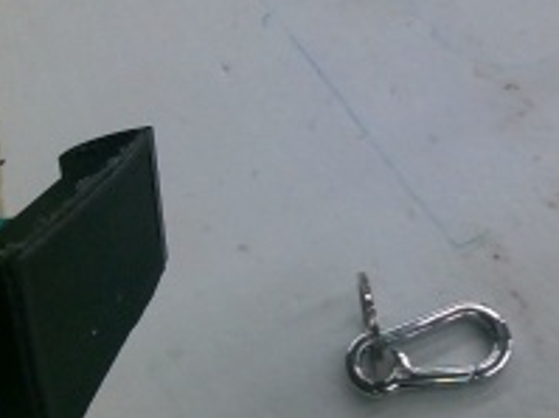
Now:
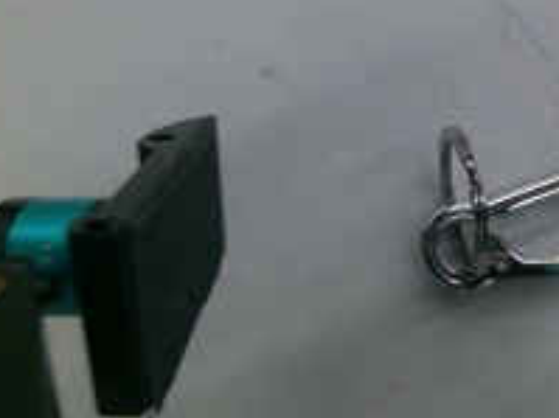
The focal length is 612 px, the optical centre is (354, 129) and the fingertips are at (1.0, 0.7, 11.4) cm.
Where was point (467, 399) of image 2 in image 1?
out of view
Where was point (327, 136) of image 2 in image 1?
[283, 291]
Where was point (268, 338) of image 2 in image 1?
out of view
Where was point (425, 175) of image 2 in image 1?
[352, 315]
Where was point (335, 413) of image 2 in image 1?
out of view
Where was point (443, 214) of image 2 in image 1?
[362, 340]
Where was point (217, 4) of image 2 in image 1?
[209, 201]
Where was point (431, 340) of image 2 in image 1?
out of view
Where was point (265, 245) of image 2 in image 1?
[233, 372]
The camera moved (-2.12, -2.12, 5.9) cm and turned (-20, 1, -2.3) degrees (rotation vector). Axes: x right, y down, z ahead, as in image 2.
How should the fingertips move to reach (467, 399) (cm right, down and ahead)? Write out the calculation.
Match in image 1: out of view, so can't triangulate
Estimated depth ≈ 12.5 cm
Right of the camera = (x - centre x) · depth / focal length = (467 - 354) · 12.5 / 612 = 2.3 cm
Down from the camera = (y - centre y) · depth / focal length = (399 - 129) · 12.5 / 612 = 5.5 cm
Offset = (right, down, depth) - fingertips = (2.3, 5.5, 12.5) - (1.0, 0.7, 11.4) = (1.3, 4.8, 1.1) cm
Would closing now pinch that exact spot? no
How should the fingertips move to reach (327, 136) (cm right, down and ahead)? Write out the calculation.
Match in image 1: (283, 291)
Lens distortion: small
Without the rotation = (283, 291) rotated by (20, -1, 2.3) degrees = (272, 71)
Disparity in y = 71 - 136 = -65 px
Pixels from centre = 71 - 129 = -58 px
Depth = (focal length · move down - pixels from centre · move ahead) / disparity = (612 · (-2.12) - (-58) · 5.9) / (-65) = (-1297.44 - (-342.2)) / (-65) = -955.24 / (-65) = 14.7 cm
Right of the camera = (x - centre x) · depth / focal length = (327 - 354) · 14.7 / 612 = -0.6 cm
Down from the camera = (y - centre y) · depth / focal length = (136 - 129) · 14.7 / 612 = 0.2 cm
Offset = (right, down, depth) - fingertips = (-0.6, 0.2, 14.7) - (1.0, 0.7, 11.4) = (-1.6, -0.5, 3.3) cm
Would closing now pinch that exact spot? no
